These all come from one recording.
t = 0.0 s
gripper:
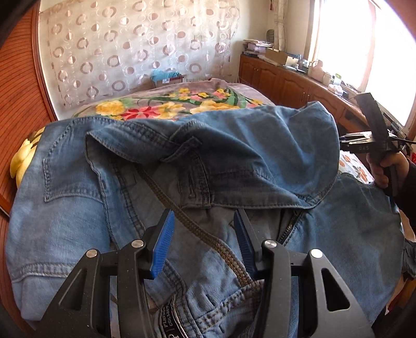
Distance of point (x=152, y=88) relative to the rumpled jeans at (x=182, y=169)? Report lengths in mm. Approximately 1816 mm
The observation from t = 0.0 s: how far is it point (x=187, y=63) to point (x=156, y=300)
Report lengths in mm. Approximately 2002 mm
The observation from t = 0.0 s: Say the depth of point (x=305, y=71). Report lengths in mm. Approximately 1202 mm
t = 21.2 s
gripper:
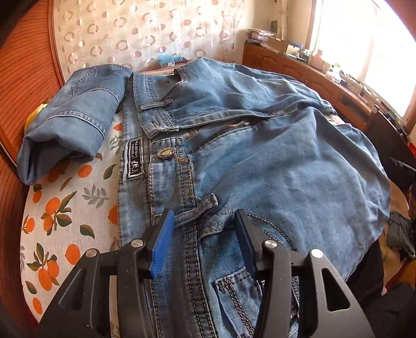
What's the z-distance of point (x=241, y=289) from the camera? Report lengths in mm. Approximately 89 mm
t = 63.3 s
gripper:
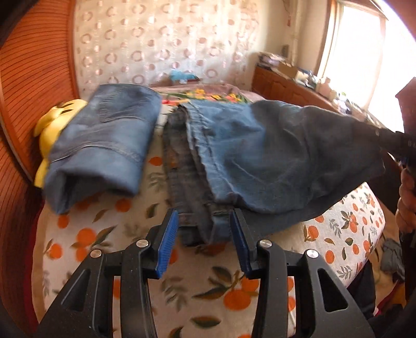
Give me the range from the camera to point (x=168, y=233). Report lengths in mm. Approximately 83 mm
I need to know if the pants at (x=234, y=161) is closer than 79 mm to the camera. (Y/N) N
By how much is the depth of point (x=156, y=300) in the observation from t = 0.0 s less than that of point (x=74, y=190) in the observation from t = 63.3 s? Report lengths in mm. 20 mm
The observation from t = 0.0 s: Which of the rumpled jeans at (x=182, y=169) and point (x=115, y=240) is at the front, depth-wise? Point (x=115, y=240)
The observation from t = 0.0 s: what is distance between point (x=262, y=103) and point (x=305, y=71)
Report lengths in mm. Approximately 930 mm
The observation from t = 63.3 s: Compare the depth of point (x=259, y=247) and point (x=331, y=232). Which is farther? Point (x=331, y=232)
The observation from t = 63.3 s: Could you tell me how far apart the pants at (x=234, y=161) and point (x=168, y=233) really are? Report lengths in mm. Approximately 87 mm
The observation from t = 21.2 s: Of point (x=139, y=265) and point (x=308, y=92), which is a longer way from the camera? Point (x=308, y=92)
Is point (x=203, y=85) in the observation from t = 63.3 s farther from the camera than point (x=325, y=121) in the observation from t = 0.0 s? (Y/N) Y
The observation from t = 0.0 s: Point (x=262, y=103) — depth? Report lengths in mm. Approximately 1010 mm
